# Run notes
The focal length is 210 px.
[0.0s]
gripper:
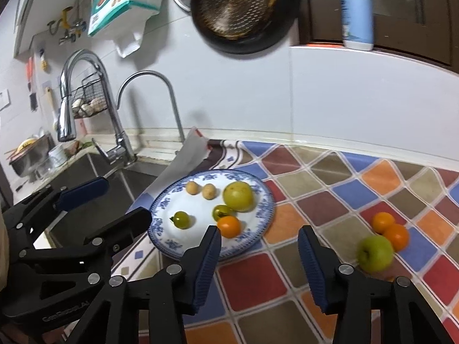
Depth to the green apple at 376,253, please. Estimated at 19.8cm.
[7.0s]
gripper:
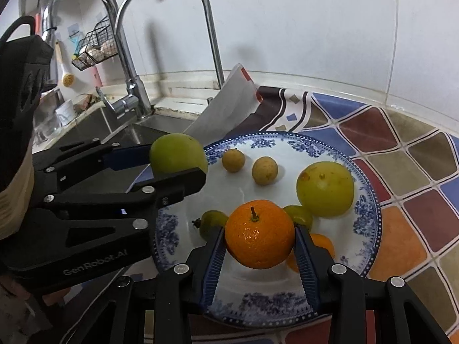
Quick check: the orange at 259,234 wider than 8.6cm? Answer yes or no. no
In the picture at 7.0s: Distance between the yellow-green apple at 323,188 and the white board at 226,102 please Somewhere around 18.7cm.
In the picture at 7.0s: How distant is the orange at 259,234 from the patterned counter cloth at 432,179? About 24.3cm, straight-line.
